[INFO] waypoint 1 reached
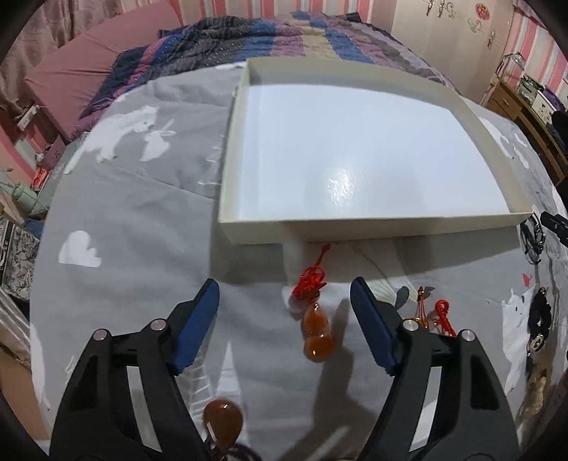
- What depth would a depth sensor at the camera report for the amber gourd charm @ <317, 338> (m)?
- roughly 0.115 metres
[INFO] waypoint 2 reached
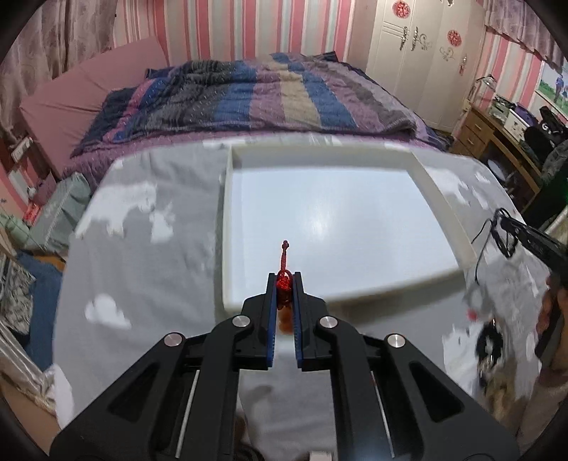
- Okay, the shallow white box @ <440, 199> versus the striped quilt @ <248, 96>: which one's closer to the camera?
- the shallow white box
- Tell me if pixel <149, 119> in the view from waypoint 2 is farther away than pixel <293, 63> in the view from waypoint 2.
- nope
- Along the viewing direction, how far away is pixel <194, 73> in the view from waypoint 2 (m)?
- roughly 1.203 metres
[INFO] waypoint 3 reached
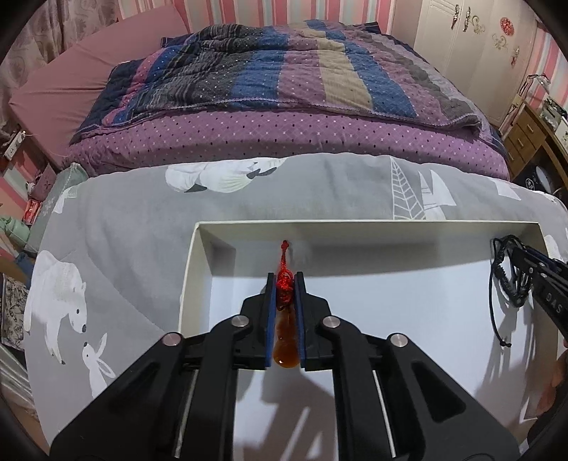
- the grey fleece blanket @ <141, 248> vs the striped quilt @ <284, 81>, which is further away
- the striped quilt
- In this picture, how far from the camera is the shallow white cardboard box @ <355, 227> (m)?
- roughly 0.117 metres
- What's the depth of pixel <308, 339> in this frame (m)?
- roughly 0.067 metres
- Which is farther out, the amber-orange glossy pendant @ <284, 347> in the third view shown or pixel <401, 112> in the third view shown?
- pixel <401, 112> in the third view shown
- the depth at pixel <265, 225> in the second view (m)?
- roughly 0.268 metres
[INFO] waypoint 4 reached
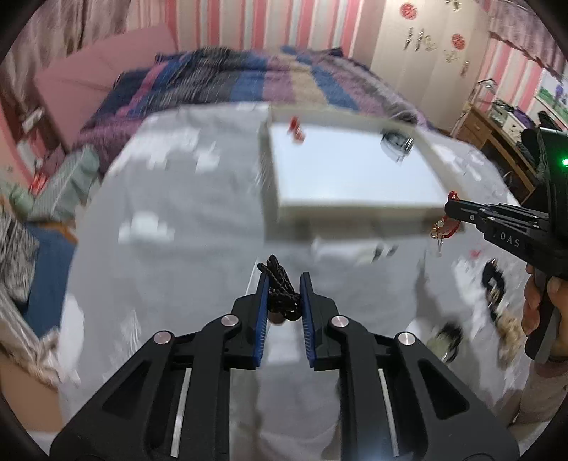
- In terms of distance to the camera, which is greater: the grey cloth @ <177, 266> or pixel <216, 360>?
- the grey cloth @ <177, 266>
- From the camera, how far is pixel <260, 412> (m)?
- roughly 0.131 metres
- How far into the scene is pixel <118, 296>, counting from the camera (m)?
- roughly 0.167 metres
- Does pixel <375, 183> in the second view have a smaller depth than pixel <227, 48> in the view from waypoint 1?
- yep
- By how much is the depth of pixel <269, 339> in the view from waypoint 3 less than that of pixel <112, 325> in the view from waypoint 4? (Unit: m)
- 0.079 metres
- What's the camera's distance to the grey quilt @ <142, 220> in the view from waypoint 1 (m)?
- roughly 0.150 metres
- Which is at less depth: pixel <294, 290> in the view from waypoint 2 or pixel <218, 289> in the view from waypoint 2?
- pixel <294, 290> in the view from waypoint 2
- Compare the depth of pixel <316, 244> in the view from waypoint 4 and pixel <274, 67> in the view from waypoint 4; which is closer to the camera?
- pixel <316, 244> in the view from waypoint 4
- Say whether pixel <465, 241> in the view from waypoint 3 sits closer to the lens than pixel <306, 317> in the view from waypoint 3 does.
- nope
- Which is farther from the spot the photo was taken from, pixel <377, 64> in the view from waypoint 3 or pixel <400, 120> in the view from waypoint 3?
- pixel <377, 64> in the view from waypoint 3
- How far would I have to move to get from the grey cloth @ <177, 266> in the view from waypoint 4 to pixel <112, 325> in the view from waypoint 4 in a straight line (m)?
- roughly 0.098 metres
